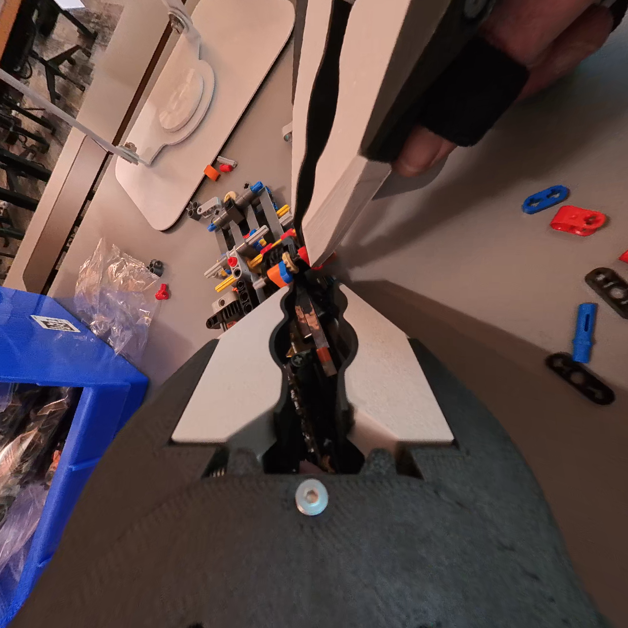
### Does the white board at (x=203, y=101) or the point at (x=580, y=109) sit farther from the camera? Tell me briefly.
My answer is the white board at (x=203, y=101).

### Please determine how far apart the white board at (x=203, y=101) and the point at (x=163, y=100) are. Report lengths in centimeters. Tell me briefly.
Approximately 7.9 cm.

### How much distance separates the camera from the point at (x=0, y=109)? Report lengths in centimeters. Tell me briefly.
It's about 275.6 cm away.

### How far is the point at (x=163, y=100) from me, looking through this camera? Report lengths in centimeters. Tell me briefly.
Around 28.5 cm.

